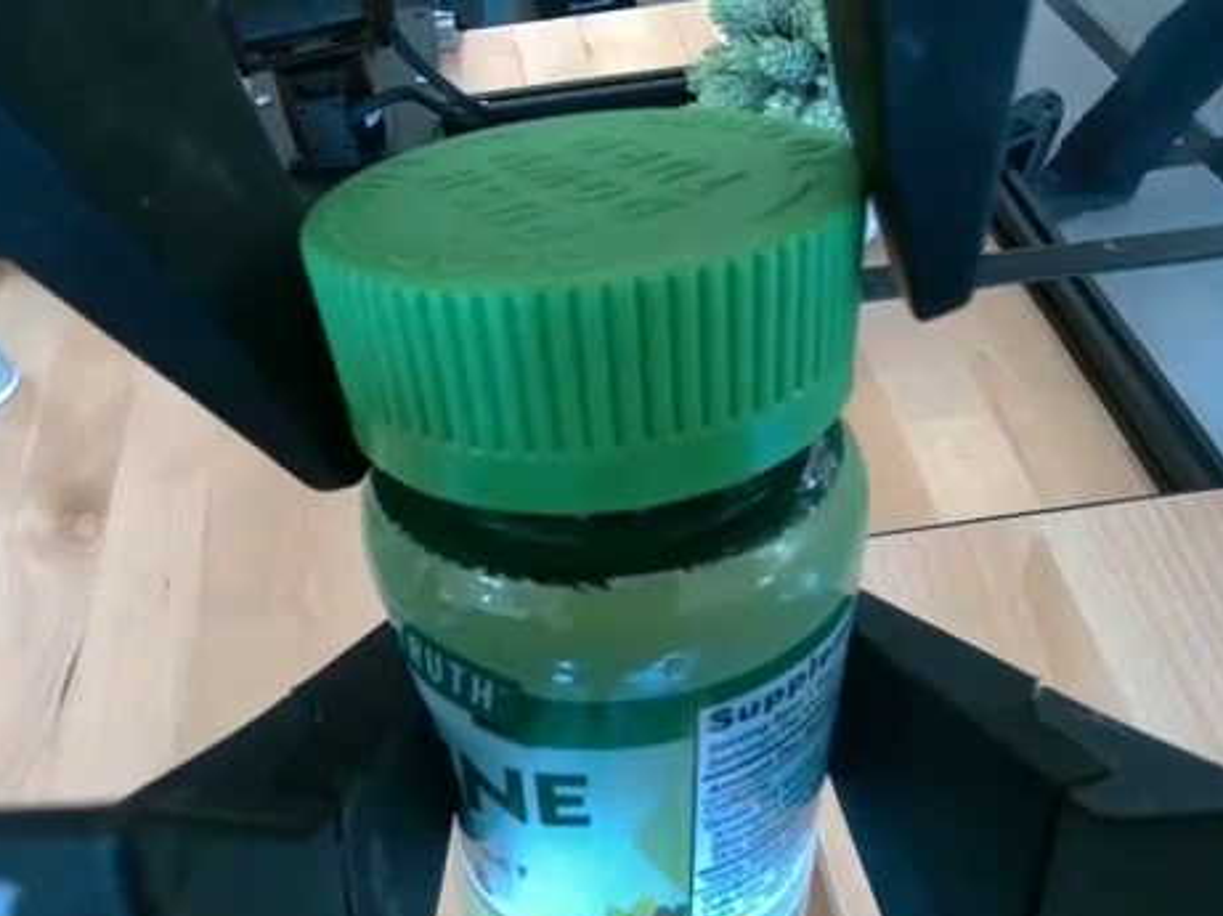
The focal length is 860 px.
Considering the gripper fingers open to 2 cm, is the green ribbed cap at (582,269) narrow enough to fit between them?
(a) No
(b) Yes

a

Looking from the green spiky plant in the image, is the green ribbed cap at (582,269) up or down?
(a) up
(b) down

b

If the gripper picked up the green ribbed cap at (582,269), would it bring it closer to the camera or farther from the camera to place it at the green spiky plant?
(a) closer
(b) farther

b

